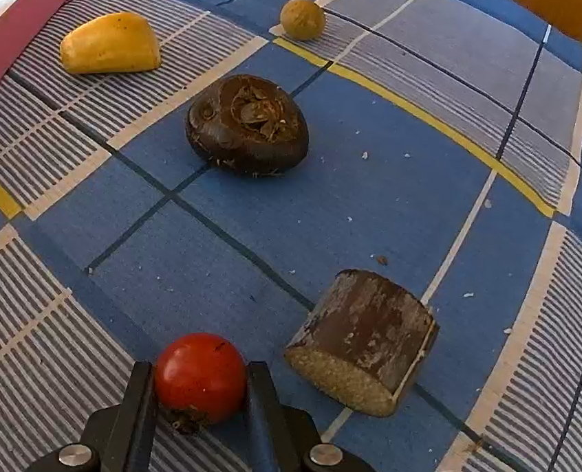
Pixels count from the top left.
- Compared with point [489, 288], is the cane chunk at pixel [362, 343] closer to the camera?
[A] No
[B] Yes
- [B] Yes
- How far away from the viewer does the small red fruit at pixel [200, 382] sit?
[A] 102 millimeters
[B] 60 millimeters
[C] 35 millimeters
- [A] 102 millimeters
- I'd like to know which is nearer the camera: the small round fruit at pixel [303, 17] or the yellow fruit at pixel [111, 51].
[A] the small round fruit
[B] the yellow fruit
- [B] the yellow fruit
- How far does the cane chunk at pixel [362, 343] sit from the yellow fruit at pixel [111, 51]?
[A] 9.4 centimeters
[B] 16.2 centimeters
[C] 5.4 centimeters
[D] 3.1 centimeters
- [B] 16.2 centimeters
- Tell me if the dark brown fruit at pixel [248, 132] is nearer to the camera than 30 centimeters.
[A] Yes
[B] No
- [A] Yes
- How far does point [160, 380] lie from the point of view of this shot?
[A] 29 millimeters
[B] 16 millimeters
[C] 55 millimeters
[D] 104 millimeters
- [D] 104 millimeters
